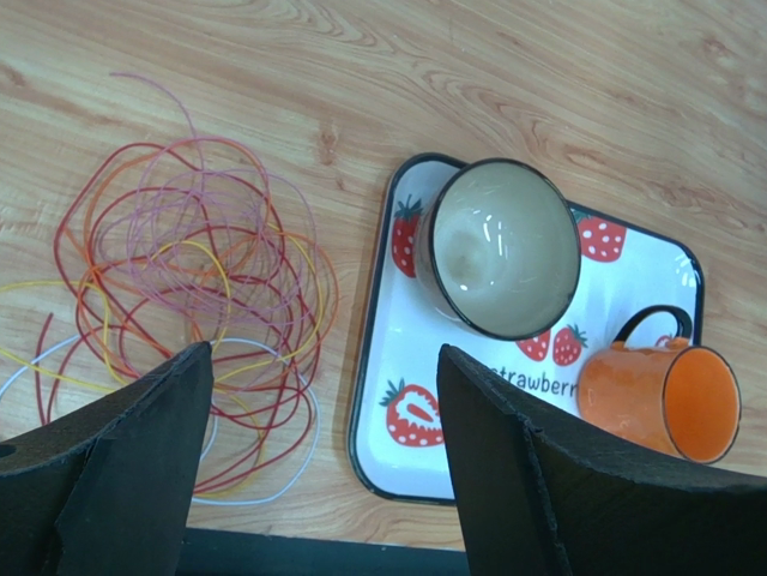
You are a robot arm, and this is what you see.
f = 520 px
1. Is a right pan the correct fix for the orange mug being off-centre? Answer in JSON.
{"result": "yes"}
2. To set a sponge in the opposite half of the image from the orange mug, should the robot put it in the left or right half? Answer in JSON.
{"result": "left"}
